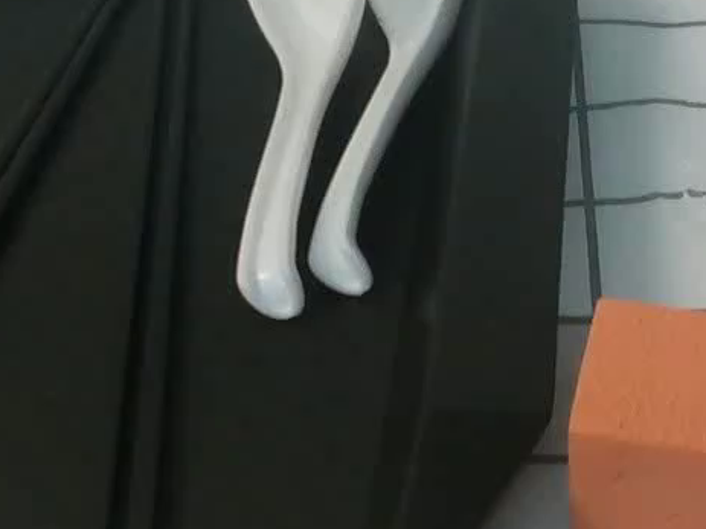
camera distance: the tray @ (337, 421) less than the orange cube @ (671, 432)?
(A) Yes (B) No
B
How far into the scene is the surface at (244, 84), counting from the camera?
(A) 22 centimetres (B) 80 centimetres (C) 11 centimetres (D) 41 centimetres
D
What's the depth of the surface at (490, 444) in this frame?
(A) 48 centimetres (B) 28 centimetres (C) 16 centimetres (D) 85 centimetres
B
